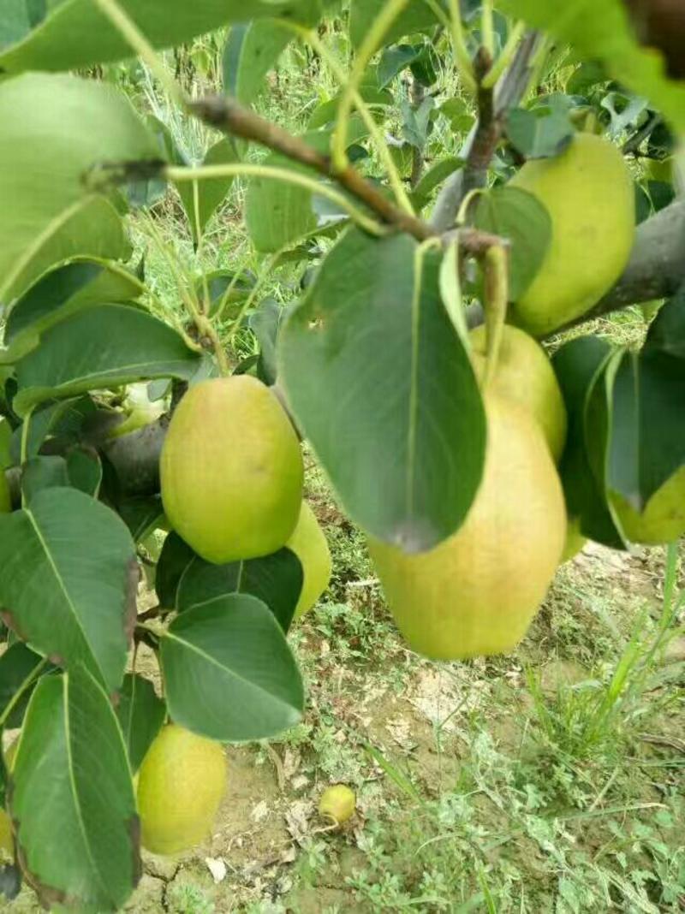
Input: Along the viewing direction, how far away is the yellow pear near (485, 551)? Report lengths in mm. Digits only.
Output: 490
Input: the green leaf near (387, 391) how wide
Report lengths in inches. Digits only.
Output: 2.5
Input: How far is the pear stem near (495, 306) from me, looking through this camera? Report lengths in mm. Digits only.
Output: 514
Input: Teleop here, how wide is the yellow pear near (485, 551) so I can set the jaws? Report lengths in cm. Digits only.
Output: 6.7
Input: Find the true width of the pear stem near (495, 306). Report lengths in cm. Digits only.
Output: 0.8
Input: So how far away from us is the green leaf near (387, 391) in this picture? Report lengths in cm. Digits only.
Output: 47.2
